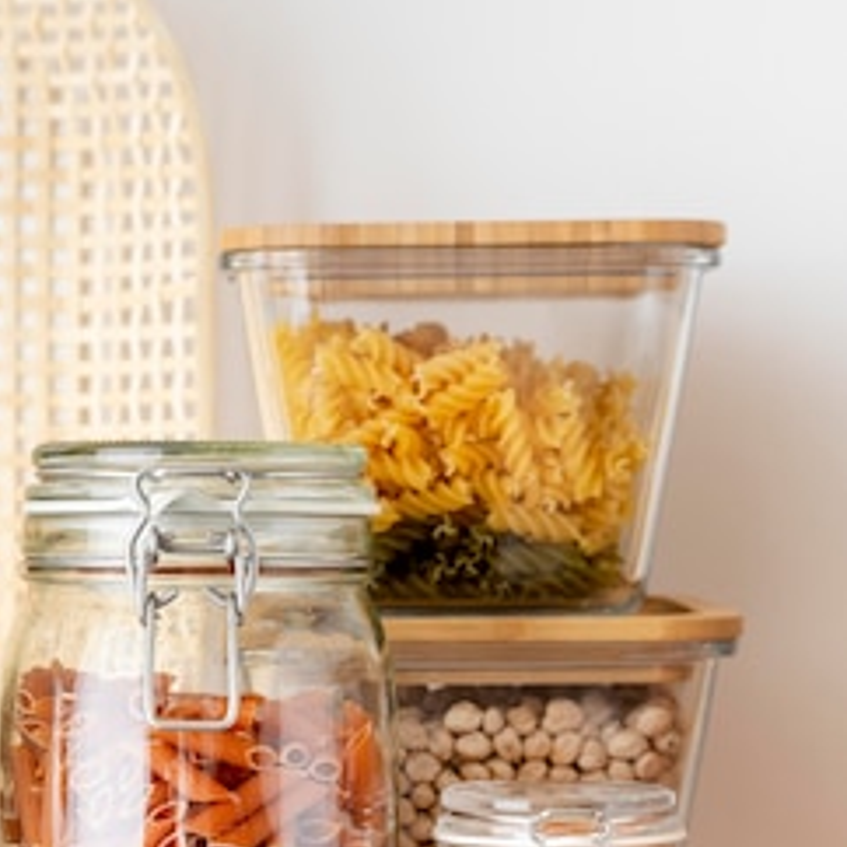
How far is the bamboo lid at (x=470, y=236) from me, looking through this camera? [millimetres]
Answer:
1360 mm
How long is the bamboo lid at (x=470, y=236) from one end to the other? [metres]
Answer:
0.158 m
